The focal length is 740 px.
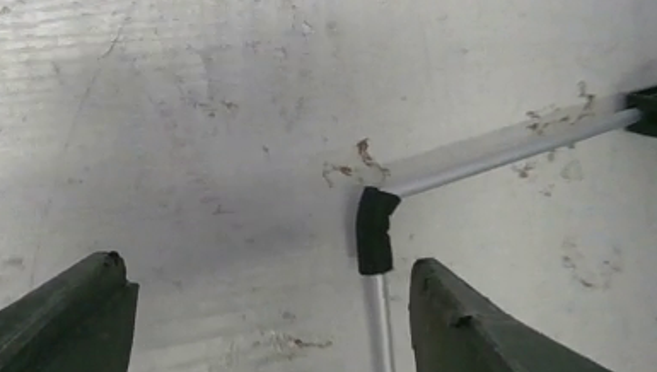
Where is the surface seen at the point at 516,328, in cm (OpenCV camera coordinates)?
(2.6, 2.0, 10.5)

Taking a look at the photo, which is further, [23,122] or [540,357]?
[23,122]

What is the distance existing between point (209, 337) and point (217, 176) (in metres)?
0.05

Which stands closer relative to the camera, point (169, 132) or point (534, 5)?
point (169, 132)

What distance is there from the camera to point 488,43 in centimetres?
23.5

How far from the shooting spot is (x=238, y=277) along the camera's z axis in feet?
0.72

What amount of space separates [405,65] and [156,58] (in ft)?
0.25

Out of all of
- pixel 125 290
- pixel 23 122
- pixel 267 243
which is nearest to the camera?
pixel 125 290

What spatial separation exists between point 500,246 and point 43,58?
15.2cm

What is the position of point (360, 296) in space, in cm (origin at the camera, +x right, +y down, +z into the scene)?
(1.0, 3.4, 23.2)

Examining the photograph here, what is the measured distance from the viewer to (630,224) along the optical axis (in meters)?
0.26

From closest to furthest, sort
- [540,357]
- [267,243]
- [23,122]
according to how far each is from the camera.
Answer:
[540,357] < [23,122] < [267,243]

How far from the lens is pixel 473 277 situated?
24.4 centimetres

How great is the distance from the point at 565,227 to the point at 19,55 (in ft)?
0.59

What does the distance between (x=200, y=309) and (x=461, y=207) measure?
0.09 meters

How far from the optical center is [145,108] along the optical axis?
205mm

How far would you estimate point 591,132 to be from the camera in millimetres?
249

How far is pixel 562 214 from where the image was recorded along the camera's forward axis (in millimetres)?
251

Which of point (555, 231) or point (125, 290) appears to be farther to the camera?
point (555, 231)

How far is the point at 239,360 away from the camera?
22.3 centimetres

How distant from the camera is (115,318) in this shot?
13.1 centimetres

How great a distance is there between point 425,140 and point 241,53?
0.06 m

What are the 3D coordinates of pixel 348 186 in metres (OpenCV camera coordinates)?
(0.006, 0.000, 0.227)
